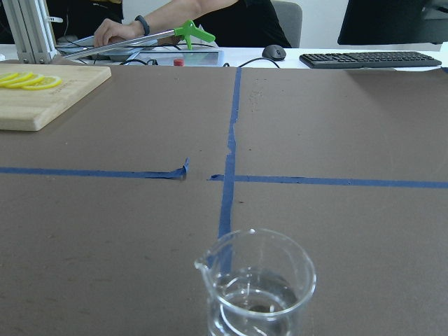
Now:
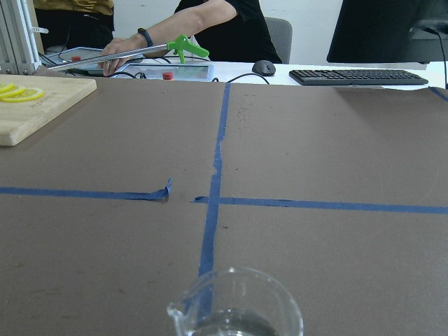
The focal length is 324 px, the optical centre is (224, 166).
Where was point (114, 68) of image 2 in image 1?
[126, 56]
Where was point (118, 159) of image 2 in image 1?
[137, 142]
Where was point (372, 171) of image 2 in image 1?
[382, 150]
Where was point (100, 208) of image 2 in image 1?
[123, 186]
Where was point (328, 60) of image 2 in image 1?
[339, 43]
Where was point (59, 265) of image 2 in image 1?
[89, 236]
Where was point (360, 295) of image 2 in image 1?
[369, 261]
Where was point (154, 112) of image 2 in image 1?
[168, 97]
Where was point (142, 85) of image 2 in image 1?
[155, 72]
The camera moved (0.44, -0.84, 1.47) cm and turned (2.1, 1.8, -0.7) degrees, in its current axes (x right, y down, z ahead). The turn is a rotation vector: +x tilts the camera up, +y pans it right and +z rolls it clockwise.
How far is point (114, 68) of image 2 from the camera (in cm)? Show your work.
Match in image 1: (126, 56)
Lens distortion: small
With the camera's turn undone = (126, 56) rotated by (-2.1, -1.8, 0.7) degrees = (117, 67)
Shift in x = 117 - 114 = 3 px, too small to triangulate
Estimated depth ≈ 97.3 cm
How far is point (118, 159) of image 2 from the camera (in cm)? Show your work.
Match in image 1: (137, 142)
Lens distortion: small
With the camera's turn undone = (137, 142) rotated by (-2.1, -1.8, 0.7) degrees = (126, 153)
Shift in x = 126 - 118 = 8 px, too small to triangulate
Estimated depth ≈ 35.8 cm
